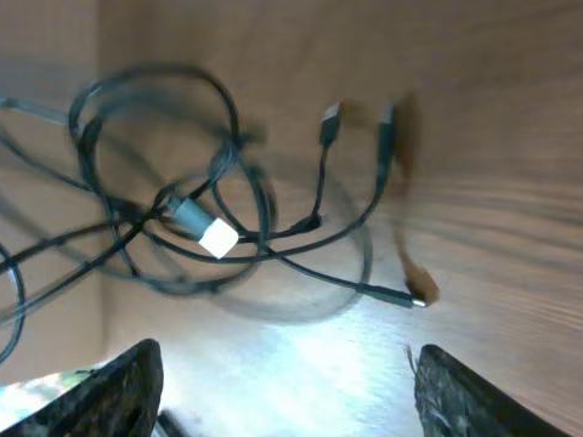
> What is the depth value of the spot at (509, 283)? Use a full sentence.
From where the picture was taken, the spot at (509, 283) is about 8 in away.
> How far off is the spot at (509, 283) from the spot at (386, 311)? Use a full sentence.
The distance from the spot at (386, 311) to the spot at (509, 283) is 3 in.
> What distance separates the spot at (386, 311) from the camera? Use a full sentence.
The distance from the camera to the spot at (386, 311) is 10 in.
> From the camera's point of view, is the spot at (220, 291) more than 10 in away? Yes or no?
yes
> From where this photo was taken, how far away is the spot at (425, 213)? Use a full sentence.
The camera is separated from the spot at (425, 213) by 9 in.
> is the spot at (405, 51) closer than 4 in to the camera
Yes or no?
no
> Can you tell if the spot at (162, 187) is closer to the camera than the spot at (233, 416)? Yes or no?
no
